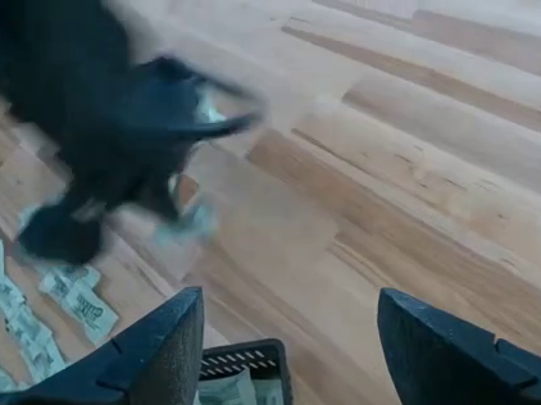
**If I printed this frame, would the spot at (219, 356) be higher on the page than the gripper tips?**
No.

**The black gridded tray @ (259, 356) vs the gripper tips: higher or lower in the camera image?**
Lower.

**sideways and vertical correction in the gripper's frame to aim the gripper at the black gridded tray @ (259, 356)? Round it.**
Left by 1 cm / down by 12 cm.

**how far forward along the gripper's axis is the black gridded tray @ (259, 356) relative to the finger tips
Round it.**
Around 14 cm.

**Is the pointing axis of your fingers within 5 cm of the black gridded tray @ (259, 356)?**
No.

